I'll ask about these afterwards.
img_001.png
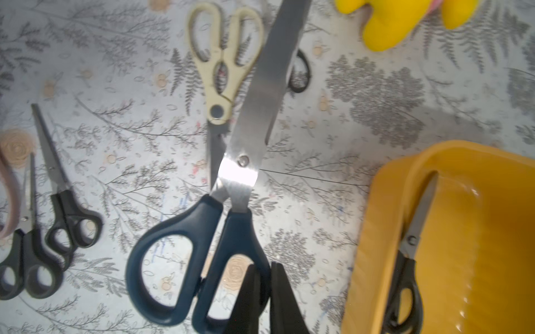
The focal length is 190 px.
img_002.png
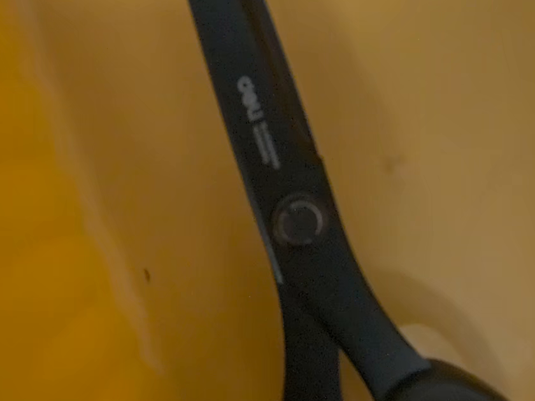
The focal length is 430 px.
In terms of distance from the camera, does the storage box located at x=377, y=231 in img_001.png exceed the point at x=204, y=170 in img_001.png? no
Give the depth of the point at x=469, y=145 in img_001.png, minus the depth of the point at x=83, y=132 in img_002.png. 61 mm
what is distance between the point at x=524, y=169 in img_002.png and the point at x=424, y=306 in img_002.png 33 mm
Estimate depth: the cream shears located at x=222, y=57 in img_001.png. 201 mm
